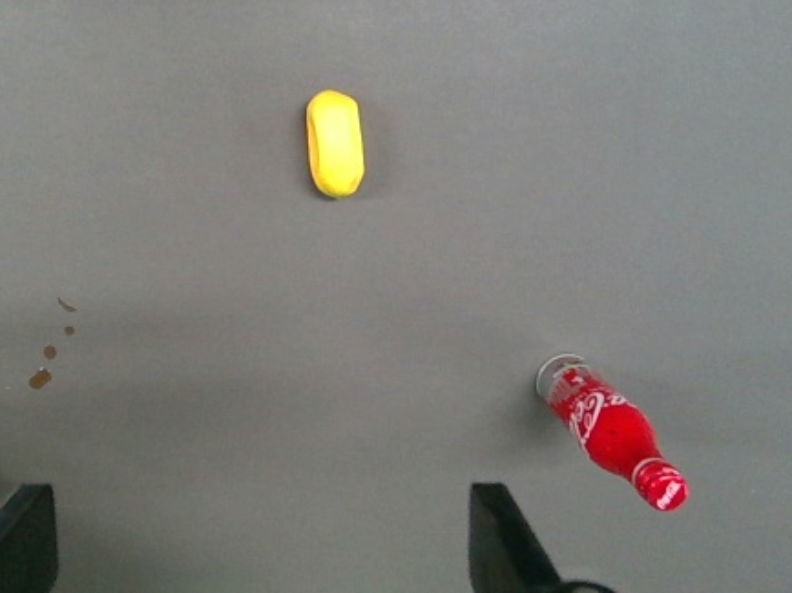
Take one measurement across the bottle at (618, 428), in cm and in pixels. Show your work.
Actual size ≈ 4.9 cm
Edges: (590, 457), (638, 409)
Size in the image = √((638 - 590)² + (457 - 409)²) = 68 px
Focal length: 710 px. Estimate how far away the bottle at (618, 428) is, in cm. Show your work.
Depth = focal length · actual size / size in the image = 710 · 4.9 / 68 = 51.2 cm
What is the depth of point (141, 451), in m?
0.633
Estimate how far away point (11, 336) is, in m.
0.609
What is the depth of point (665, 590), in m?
0.669
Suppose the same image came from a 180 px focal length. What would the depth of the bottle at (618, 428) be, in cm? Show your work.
Depth = focal length · actual size / size in the image = 180 · 4.9 / 68 = 13.0 cm
